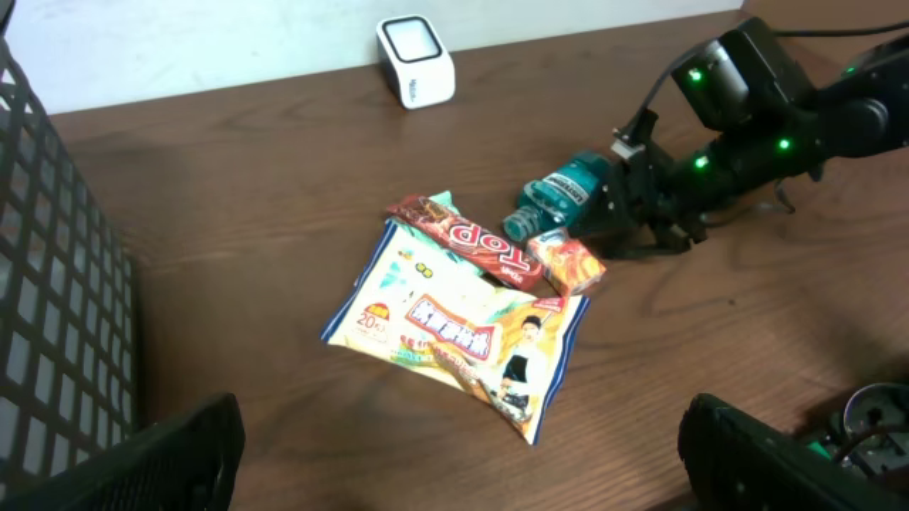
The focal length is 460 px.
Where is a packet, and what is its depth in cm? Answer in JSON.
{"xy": [452, 232], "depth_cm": 48.5}
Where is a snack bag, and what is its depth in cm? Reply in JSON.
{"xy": [465, 331], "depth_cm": 42.3}
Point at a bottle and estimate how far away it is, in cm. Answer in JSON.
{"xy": [557, 198], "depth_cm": 52.9}
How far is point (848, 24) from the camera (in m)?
0.839
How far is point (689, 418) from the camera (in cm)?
9.3
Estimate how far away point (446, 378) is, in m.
0.417
